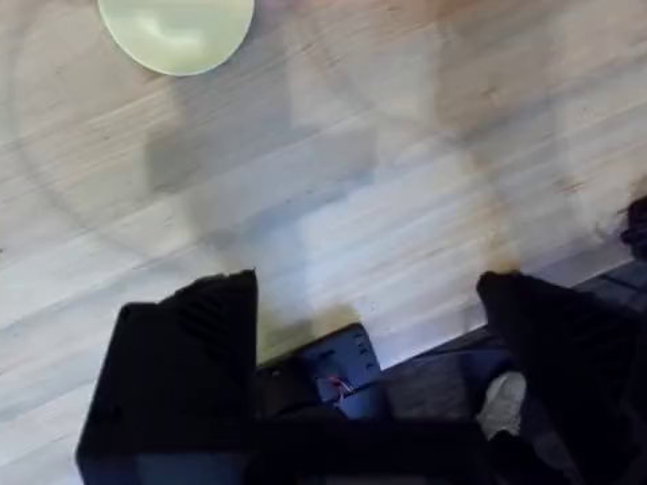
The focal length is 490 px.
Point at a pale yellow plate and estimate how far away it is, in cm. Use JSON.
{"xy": [178, 27], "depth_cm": 37.5}
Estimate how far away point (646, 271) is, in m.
0.534
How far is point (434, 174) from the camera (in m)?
0.455
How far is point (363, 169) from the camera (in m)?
0.443
